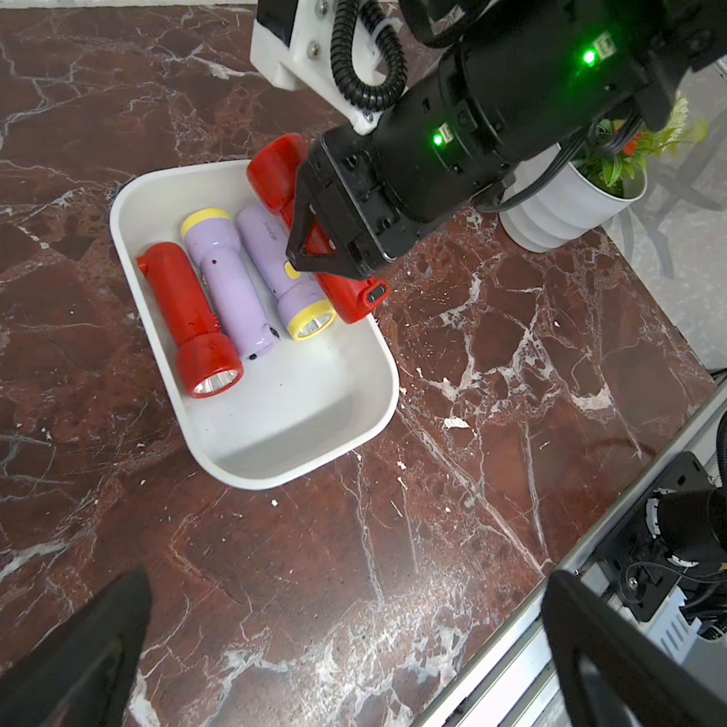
For the fingertips to be even with the tub at (301,408), the arm must advance 24 centimetres.
Compared with the fingertips, the tub at (301,408) sits off to the side by 4 centimetres left.
